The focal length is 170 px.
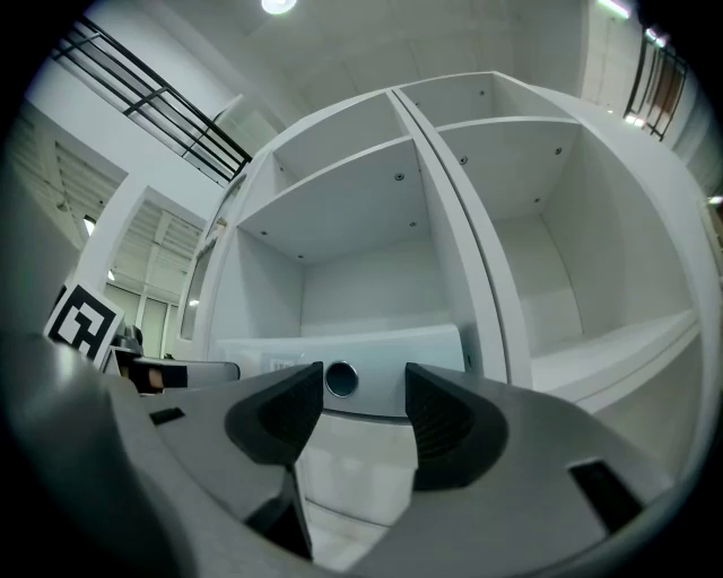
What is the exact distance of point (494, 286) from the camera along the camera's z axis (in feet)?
0.337

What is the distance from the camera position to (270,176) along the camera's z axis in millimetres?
436

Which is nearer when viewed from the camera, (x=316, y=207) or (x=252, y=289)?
(x=316, y=207)

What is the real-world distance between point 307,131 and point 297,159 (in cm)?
10.8

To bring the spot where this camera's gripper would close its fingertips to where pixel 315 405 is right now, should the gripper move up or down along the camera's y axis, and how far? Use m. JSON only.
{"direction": "down", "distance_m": 0.019}

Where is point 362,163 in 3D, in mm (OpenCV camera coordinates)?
(-3, -178, 224)

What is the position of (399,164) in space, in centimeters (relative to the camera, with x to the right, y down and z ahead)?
(5.3, -17.9, 22.5)

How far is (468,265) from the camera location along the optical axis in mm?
115

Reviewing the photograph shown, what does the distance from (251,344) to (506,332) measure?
8.23 inches

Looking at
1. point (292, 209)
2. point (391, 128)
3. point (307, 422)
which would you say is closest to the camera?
point (307, 422)

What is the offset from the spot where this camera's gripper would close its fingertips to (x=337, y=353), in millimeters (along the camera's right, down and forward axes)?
(-12, -2, 9)

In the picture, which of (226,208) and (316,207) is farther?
(226,208)

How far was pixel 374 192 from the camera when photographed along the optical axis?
27.8cm

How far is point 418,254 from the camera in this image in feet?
1.282

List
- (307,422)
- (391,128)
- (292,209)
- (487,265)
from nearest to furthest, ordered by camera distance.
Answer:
(307,422) → (487,265) → (292,209) → (391,128)

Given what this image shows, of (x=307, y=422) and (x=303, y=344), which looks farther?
(x=303, y=344)

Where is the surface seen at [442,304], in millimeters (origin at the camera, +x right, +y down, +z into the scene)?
(162, 46, 334)

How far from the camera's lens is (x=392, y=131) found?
40.8cm

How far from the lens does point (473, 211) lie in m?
0.124

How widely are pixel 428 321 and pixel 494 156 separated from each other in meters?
0.321

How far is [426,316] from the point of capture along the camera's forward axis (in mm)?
341

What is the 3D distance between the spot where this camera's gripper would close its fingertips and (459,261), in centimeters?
11.4

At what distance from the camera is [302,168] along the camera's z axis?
51.8 cm

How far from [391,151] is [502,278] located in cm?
22.0

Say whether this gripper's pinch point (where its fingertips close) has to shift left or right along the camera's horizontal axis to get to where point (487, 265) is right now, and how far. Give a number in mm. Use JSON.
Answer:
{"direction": "right", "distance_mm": 97}

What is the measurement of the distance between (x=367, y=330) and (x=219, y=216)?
58.3 cm

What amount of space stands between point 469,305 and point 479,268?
29 mm
